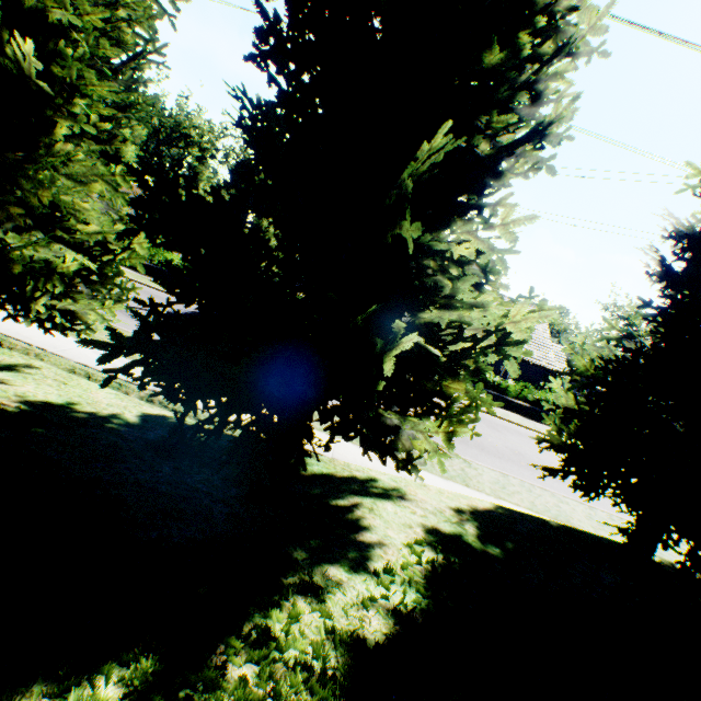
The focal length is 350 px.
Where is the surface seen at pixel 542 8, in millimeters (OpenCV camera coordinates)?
(2004, -3569, 3654)

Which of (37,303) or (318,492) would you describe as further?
(37,303)

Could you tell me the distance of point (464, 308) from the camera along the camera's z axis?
3574 millimetres

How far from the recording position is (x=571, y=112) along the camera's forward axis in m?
4.25

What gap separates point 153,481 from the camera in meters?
3.72

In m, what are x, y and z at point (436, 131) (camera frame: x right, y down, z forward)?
(0.83, -2.12, 3.39)

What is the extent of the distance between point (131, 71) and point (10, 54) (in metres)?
2.08

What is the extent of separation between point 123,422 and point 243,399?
8.28 feet

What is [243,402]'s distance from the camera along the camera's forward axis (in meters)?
4.40

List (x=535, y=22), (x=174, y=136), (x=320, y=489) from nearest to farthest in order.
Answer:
(x=535, y=22) < (x=320, y=489) < (x=174, y=136)

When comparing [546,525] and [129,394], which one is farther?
[129,394]

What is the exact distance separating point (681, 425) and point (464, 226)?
478 centimetres

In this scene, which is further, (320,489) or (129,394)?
(129,394)

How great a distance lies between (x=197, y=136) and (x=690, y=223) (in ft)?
214

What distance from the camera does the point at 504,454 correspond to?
12.5m

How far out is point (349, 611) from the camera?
2.74 m

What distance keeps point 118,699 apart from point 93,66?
7843 millimetres

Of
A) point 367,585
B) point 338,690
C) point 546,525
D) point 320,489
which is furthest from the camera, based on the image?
point 546,525

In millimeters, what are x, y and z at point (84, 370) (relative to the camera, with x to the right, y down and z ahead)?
(-5331, 407, 7035)

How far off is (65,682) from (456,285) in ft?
11.9

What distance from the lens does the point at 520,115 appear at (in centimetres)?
454

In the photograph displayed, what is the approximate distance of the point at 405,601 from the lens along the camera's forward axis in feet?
9.96

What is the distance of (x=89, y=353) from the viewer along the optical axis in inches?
311
